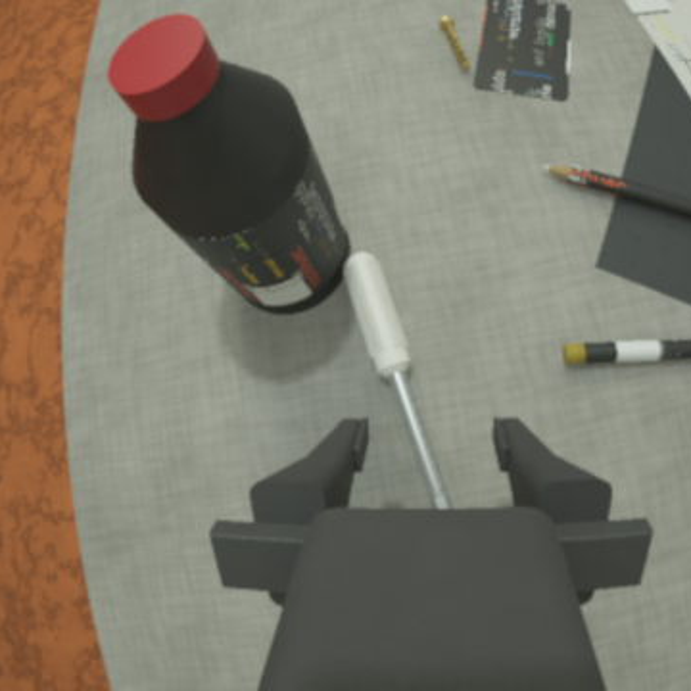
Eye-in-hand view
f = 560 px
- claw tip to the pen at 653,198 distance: 0.17 m.
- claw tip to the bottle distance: 0.10 m.
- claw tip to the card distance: 0.24 m.
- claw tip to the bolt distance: 0.23 m.
